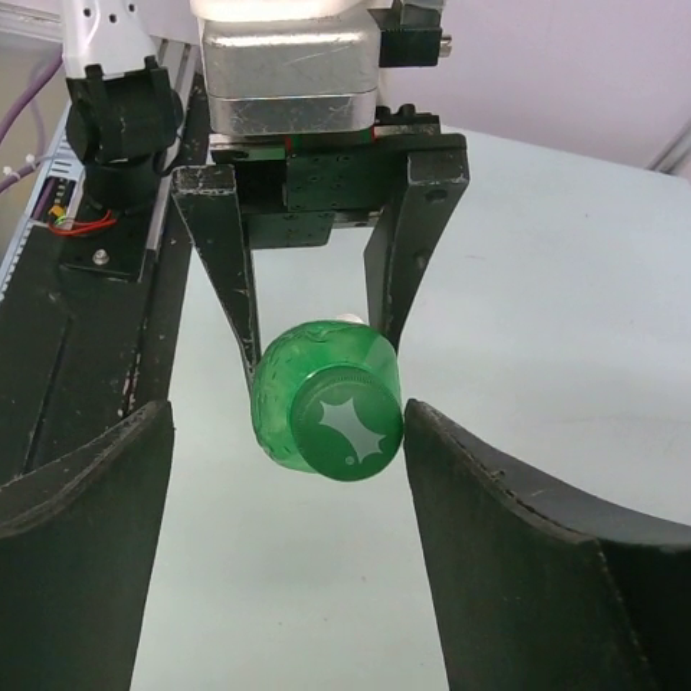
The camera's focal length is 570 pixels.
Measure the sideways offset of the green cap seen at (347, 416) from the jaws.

The TCP must translate sideways to align with the green cap seen at (347, 416), by 0.016 metres right.

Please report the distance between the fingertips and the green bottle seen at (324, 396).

The straight-line distance between the gripper tips and the green bottle seen at (324, 396) is 0.011 metres.

